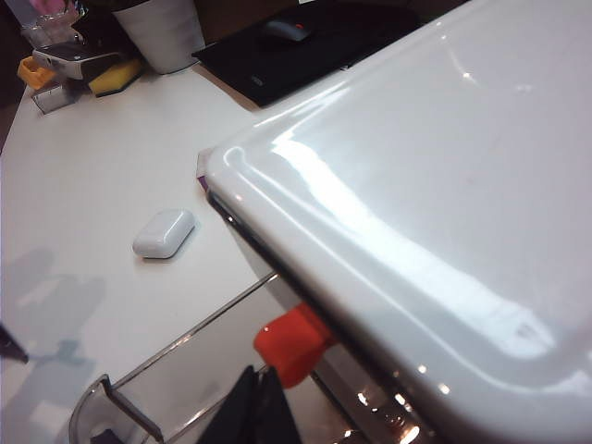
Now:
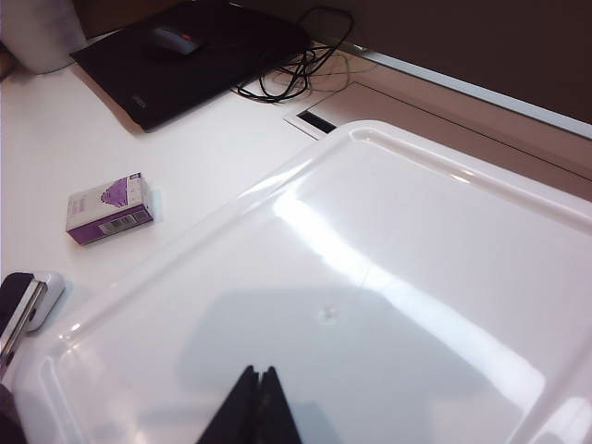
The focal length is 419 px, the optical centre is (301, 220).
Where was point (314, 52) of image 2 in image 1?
hidden
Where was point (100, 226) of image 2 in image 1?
hidden
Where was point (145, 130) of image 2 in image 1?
[262, 107]
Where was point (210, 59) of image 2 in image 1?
[321, 42]
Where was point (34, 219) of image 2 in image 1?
[166, 178]
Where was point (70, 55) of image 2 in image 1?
[192, 54]
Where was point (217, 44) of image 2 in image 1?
[328, 30]
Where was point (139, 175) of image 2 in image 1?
hidden
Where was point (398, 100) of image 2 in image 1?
hidden
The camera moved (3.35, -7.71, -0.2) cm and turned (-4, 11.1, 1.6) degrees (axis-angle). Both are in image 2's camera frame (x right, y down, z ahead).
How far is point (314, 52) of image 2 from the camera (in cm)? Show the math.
Match in image 1: hidden, so can't triangulate
Estimated depth: about 60.2 cm
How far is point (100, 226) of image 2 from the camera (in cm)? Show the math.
Match in image 1: hidden, so can't triangulate
Estimated depth: about 40.2 cm
